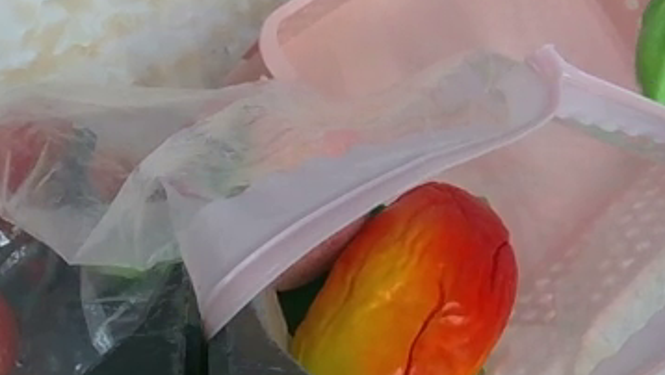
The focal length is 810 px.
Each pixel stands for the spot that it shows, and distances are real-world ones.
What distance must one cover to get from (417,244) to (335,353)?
0.042 metres

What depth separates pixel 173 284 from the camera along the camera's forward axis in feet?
0.429

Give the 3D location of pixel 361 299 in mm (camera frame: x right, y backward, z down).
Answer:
(7, -238, 33)

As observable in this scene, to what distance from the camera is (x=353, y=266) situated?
245 millimetres

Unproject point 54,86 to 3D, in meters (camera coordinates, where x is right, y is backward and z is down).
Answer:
(-0.137, -0.380, -0.050)

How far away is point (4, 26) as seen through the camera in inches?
14.72

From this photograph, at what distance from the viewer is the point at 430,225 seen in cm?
25.1

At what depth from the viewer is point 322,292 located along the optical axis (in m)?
0.246

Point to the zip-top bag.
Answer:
(331, 142)

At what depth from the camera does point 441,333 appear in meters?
0.239

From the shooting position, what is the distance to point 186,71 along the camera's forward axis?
41.6cm

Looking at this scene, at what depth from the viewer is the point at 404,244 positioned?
0.246 meters
